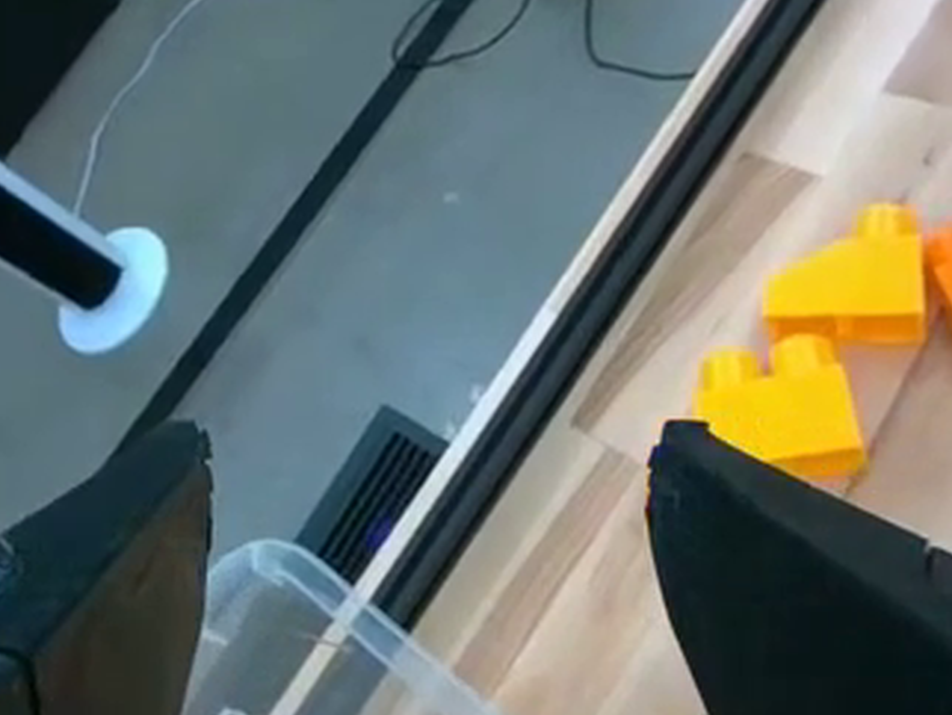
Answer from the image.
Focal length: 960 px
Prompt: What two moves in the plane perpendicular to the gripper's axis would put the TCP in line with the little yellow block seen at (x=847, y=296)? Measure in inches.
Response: 8.1 right / 3.4 down

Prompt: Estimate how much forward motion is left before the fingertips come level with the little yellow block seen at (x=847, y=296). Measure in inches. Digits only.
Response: 11.6

